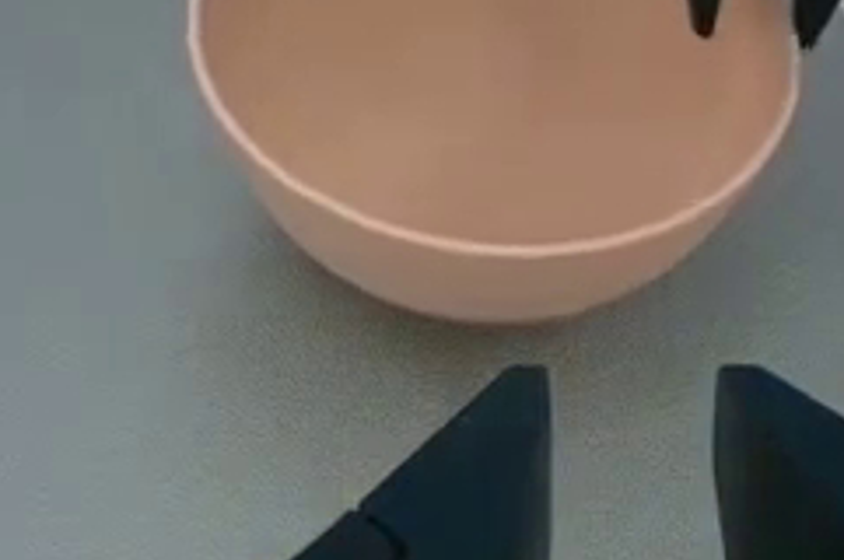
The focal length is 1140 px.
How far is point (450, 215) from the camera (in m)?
0.328
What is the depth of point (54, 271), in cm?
30.4
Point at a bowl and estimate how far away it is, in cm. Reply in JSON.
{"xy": [485, 61], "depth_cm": 34.1}
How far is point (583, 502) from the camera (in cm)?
28.2
